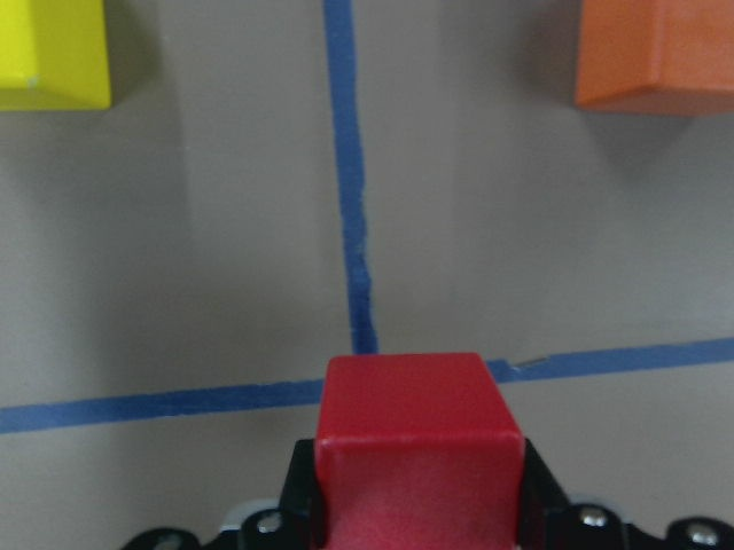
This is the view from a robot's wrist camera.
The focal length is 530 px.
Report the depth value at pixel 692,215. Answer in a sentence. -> The camera is 201 millimetres from pixel 692,215.
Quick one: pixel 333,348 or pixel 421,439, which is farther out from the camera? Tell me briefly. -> Farther: pixel 333,348
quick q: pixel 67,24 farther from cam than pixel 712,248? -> nope
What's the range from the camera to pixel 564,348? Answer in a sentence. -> It's roughly 206 millimetres from the lens.
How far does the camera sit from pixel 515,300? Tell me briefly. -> Around 201 millimetres.
